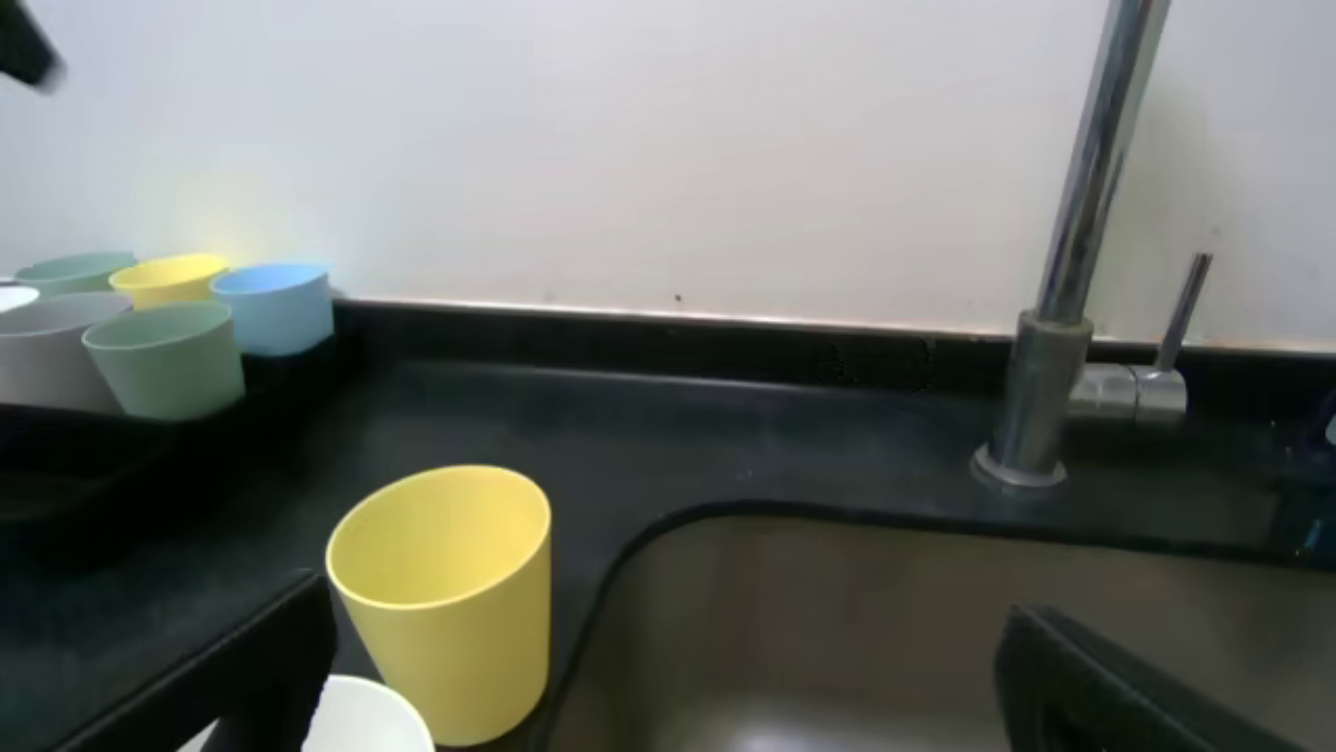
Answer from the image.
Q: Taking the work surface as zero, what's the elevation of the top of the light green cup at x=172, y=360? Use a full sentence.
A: Measured up from the work surface, the highest point of the light green cup at x=172, y=360 is at 8.3 cm.
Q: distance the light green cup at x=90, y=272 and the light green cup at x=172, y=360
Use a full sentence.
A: The distance of the light green cup at x=90, y=272 from the light green cup at x=172, y=360 is about 23.9 cm.
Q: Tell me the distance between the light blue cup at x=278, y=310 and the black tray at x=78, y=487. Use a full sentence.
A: The real-world distance between the light blue cup at x=278, y=310 and the black tray at x=78, y=487 is approximately 15.4 cm.
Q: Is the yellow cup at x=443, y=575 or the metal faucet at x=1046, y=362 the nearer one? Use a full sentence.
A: Of the yellow cup at x=443, y=575 and the metal faucet at x=1046, y=362, the shallower in depth is the yellow cup.
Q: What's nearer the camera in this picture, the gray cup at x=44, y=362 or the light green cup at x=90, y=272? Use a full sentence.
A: Between the gray cup at x=44, y=362 and the light green cup at x=90, y=272, the one closer to the camera is the gray cup.
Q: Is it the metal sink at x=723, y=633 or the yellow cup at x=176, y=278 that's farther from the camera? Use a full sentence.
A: Of the two, the metal sink at x=723, y=633 and the yellow cup at x=176, y=278, the farther is the yellow cup.
